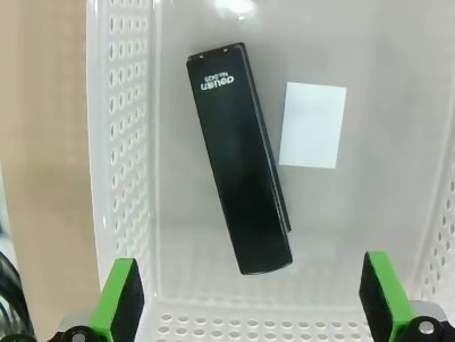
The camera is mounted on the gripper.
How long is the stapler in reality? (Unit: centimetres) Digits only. 12
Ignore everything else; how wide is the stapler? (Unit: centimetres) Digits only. 3
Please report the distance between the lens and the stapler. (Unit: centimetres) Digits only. 20
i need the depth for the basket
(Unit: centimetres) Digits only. 20
